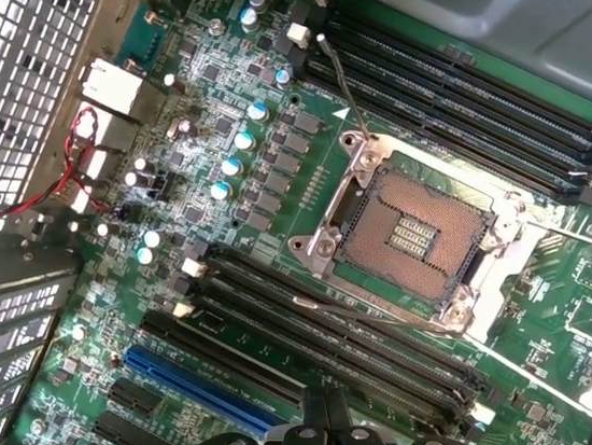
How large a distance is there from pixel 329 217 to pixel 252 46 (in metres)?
0.091

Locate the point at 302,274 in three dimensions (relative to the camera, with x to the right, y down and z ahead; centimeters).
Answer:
(0.3, 2.6, 21.0)

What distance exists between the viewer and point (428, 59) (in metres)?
0.199

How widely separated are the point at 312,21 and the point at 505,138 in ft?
0.335

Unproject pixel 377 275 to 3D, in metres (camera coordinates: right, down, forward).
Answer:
(0.039, 0.025, 0.204)

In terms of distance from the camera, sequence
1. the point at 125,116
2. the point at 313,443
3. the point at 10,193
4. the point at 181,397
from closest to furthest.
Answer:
the point at 313,443
the point at 10,193
the point at 125,116
the point at 181,397

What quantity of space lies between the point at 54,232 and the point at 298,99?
5.47 inches

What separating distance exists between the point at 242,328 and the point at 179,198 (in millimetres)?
72

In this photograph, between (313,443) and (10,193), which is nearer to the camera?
(313,443)

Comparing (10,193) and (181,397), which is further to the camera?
(181,397)

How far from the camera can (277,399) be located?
0.696 feet

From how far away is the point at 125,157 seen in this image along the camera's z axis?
0.214 metres

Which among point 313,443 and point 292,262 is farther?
point 292,262

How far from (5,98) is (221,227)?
10.3 cm

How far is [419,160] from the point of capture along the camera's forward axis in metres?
0.203

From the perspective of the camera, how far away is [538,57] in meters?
0.187

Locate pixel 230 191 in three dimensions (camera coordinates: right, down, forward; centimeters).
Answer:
(-3.2, -1.5, 20.9)

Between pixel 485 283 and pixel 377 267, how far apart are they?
0.050 meters

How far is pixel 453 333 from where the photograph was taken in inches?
7.84

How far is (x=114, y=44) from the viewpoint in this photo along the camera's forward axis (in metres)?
0.195

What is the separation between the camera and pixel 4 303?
0.555ft

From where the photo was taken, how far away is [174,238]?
214 mm

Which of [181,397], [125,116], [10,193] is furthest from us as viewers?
[181,397]
